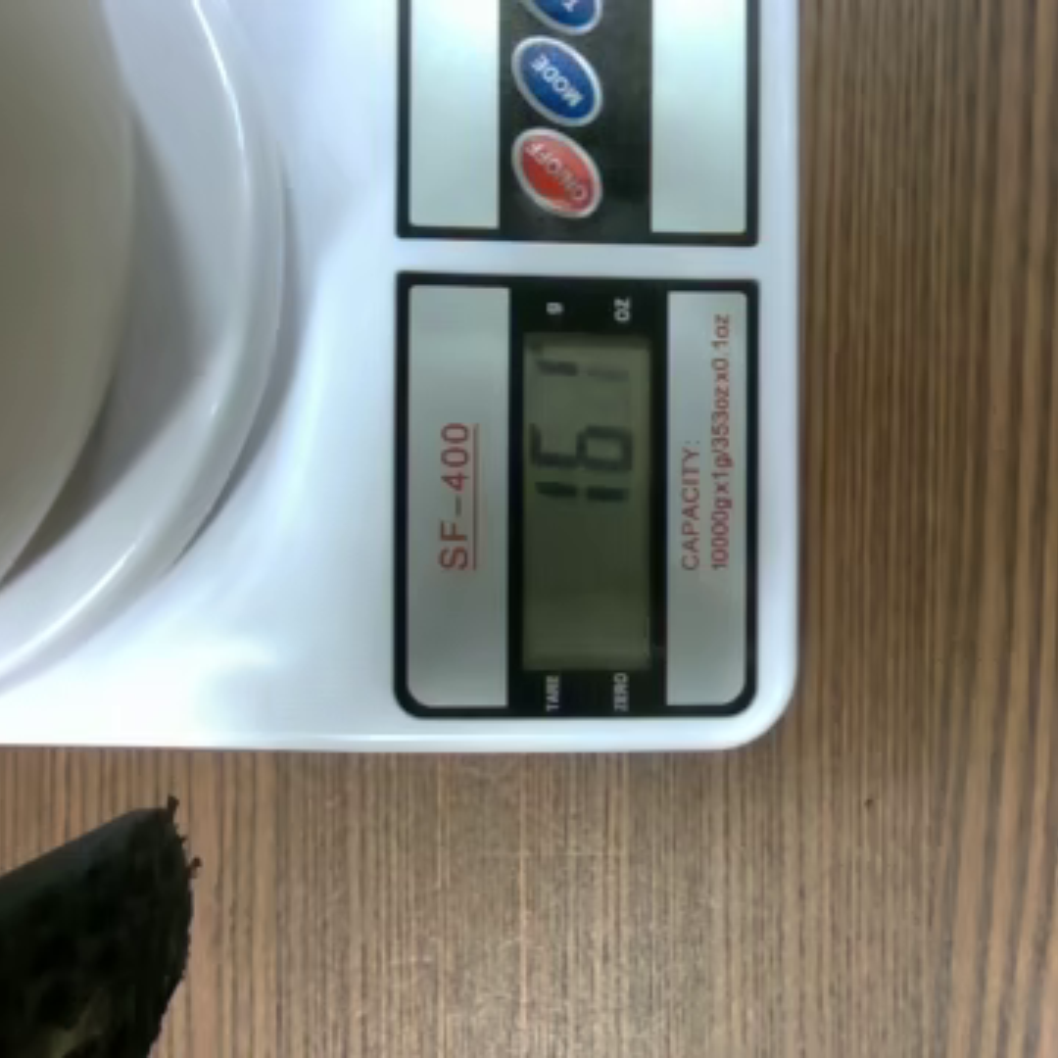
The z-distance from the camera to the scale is 15 centimetres.
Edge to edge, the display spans 2 centimetres.
